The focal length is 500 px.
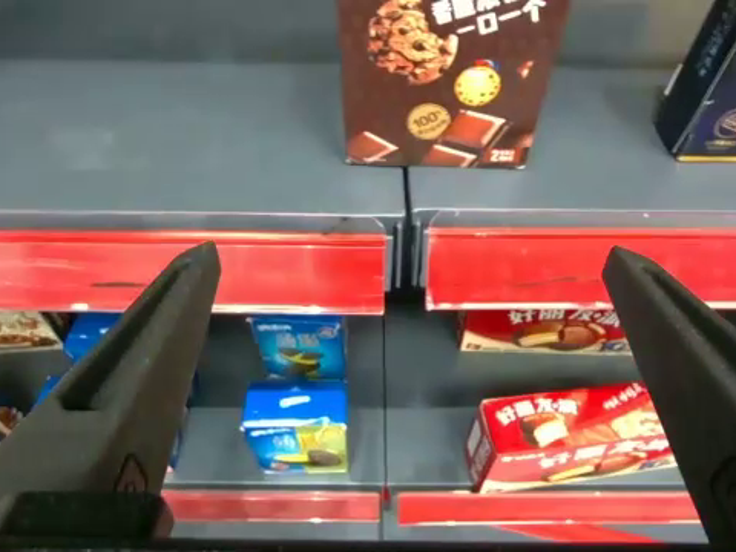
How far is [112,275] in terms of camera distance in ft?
0.800

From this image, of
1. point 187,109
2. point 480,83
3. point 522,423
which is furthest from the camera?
point 522,423

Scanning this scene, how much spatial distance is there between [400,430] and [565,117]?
0.404 m

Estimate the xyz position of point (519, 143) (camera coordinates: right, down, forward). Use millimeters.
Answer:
(73, -64, 240)

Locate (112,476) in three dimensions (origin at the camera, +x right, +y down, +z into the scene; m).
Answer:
(-0.037, 0.029, 0.072)

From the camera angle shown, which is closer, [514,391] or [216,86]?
[216,86]

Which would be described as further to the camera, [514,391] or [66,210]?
[514,391]

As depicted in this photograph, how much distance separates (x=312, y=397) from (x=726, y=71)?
15.48 inches

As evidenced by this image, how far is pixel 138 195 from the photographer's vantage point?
247mm

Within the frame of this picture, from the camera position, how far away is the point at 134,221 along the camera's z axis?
9.48 inches

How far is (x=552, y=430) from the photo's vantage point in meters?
0.435

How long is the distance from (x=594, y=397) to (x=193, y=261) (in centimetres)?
43.0

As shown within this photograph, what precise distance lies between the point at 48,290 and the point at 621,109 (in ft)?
1.047

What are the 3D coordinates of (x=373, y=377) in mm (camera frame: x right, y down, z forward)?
(7, 124, 610)

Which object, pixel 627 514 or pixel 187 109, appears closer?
pixel 187 109

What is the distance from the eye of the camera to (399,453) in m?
0.557

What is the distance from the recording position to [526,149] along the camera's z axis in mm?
242

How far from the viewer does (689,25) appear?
333mm

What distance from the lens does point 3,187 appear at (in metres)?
0.250

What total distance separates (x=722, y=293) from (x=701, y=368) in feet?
0.612

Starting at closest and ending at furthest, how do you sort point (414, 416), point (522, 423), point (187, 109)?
point (187, 109), point (522, 423), point (414, 416)

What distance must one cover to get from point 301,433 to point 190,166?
0.297m

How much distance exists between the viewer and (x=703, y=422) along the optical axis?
3.37 inches
